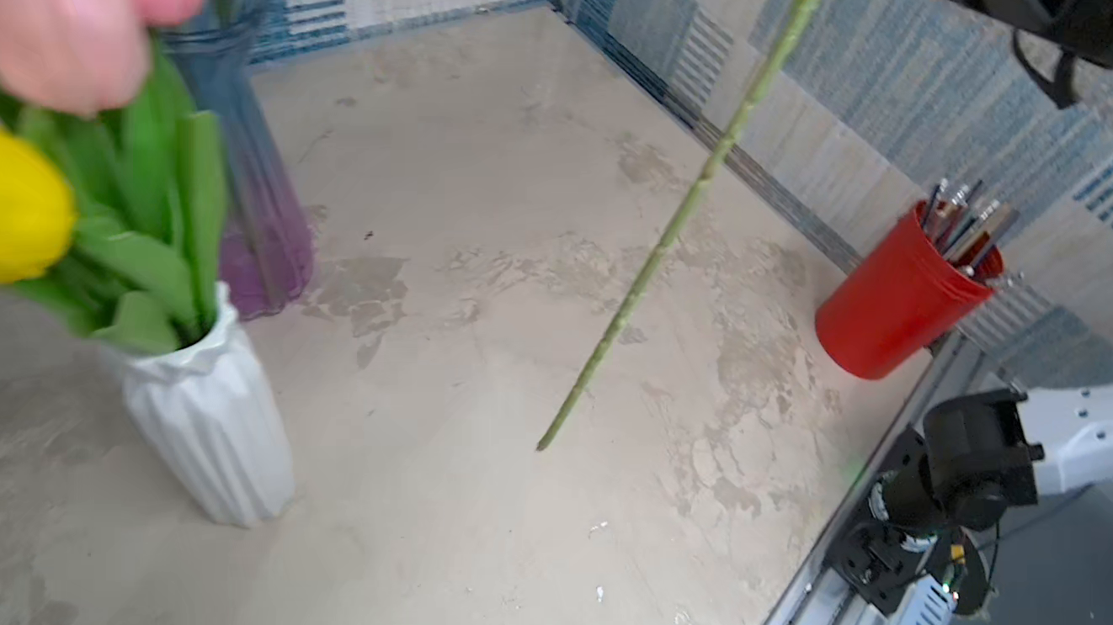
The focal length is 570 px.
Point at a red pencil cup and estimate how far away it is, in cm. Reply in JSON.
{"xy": [905, 294], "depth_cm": 55.0}
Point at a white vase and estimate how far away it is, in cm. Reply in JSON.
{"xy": [198, 396], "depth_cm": 26.0}
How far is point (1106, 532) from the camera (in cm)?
62.6
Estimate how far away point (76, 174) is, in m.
0.177
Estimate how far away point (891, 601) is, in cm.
49.2
